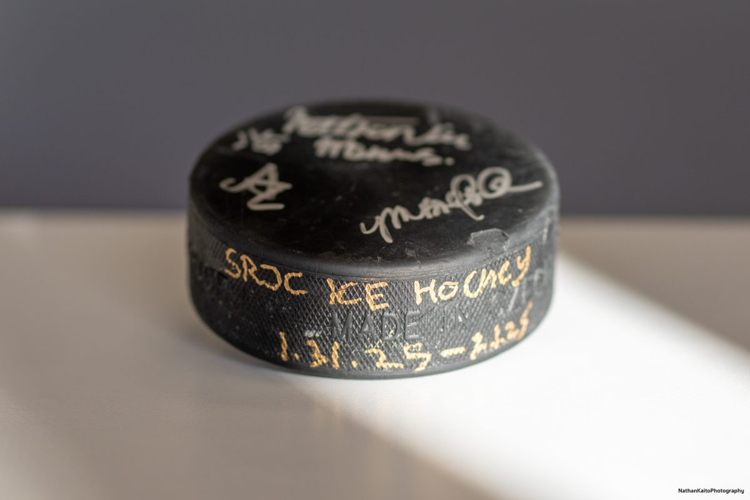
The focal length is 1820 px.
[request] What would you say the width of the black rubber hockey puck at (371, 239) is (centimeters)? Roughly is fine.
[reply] 8 cm.
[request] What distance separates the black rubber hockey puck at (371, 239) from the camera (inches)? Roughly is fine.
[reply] 15 in.
